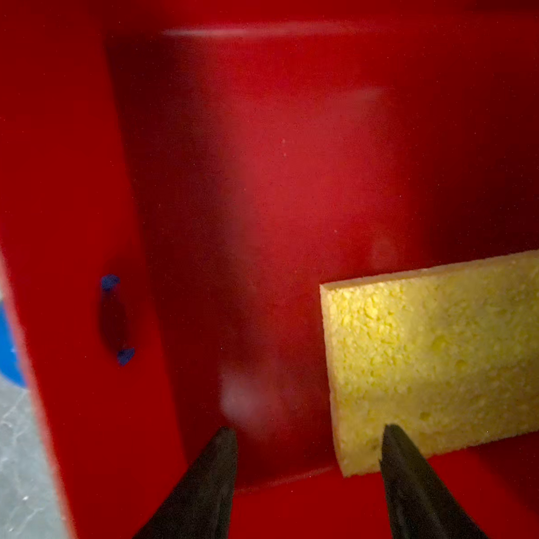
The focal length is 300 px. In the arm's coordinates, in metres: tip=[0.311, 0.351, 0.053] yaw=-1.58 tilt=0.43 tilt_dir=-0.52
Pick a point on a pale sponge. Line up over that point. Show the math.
Pale sponge: pixel (460, 345)
Where the gripper would land: (291, 381)
Error right in the image ~ 0.068 m
Error up in the image ~ 0.019 m
Image right, in the arm's axes = (cos(yaw), sin(yaw)) = (cos(-1.58), sin(-1.58)) = (-0.009, -1.000)
Image up, in the arm's axes = (-sin(yaw), cos(yaw)) = (1.000, -0.009)
Move = error right * image right + error up * image up = 0.068 * (-0.009, -1.000) + 0.019 * (1.000, -0.009) = (0.018, -0.068) m
Goal = tip + move = (0.311, 0.351) + (0.018, -0.068) = (0.329, 0.283) m
Length of the move = sqrt(0.018**2 + (-0.068)**2) = 0.070 m
Lined up already (within 0.02 m)? 0.070 >= 0.02, so no
